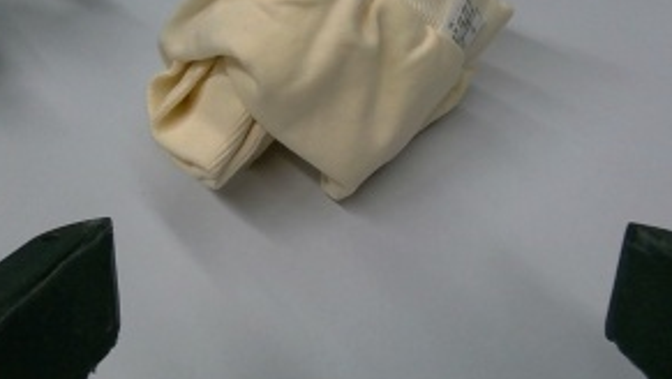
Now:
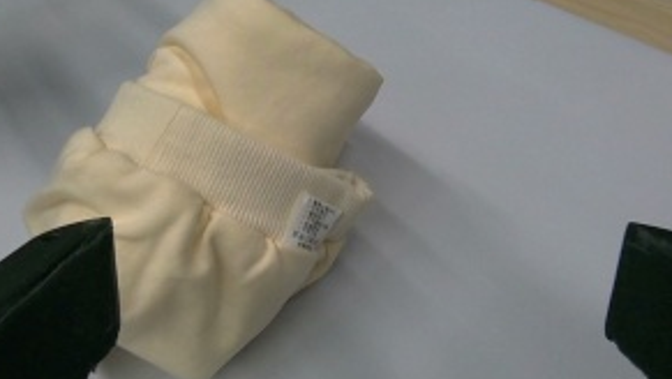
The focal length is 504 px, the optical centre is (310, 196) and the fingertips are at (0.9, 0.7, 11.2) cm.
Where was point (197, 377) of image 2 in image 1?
[347, 179]
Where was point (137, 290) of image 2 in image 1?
[308, 58]
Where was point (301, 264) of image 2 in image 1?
[453, 63]
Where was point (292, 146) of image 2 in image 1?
out of view
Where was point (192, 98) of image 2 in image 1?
out of view
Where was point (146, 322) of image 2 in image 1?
[308, 102]
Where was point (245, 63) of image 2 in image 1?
out of view
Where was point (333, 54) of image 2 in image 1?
out of view
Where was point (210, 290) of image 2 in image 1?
[374, 70]
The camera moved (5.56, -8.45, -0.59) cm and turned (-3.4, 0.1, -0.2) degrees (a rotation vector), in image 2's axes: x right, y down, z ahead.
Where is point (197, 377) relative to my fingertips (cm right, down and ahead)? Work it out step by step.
In image 1: (347, 179)
Lens distortion: small
With the camera's turn undone = (347, 179) rotated by (3.4, -0.1, 0.2) degrees = (346, 149)
Shift in y = 149 − 377 = -228 px
Pixels from centre = 149 − 196 = -47 px
Depth = (focal length × move down − pixels from centre × move ahead) / shift = (504 × (-8.45) − (-47) × (-0.59)) / (-228) = (-4258.8 − 27.73) / (-228) = -4286.53 / (-228) = 18.8 cm
Right of the camera = (x − centre x) × depth / focal length = (197 − 310) × 18.8 / 504 = -4.2 cm
Down from the camera = (y − centre y) × depth / focal length = (377 − 196) × 18.8 / 504 = 6.8 cm
From the fingertips = (right, down, depth) − fingertips = (-4.2, 6.8, 18.8) − (0.9, 0.7, 11.2) = (-5.1, 6.1, 7.6) cm
Between the fingers? no
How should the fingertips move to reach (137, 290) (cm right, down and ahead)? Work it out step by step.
In image 1: (308, 58)
Lens distortion: small
With the camera's turn undone = (308, 58) rotated by (3.4, -0.1, 0.2) degrees = (308, 25)
Shift in y = 25 − 290 = -265 px
Pixels from centre = 25 − 196 = -171 px
Depth = (focal length × move down − pixels from centre × move ahead) / shift = (504 × (-8.45) − (-171) × (-0.59)) / (-265) = (-4258.8 − 100.89) / (-265) = -4359.69 / (-265) = 16.5 cm
Right of the camera = (x − centre x) × depth / focal length = (137 − 310) × 16.5 / 504 = -5.7 cm
Down from the camera = (y − centre y) × depth / focal length = (290 − 196) × 16.5 / 504 = 3.1 cm
From the fingertips = (right, down, depth) − fingertips = (-5.7, 3.1, 16.5) − (0.9, 0.7, 11.2) = (-6.6, 2.4, 5.3) cm
Between the fingers? no
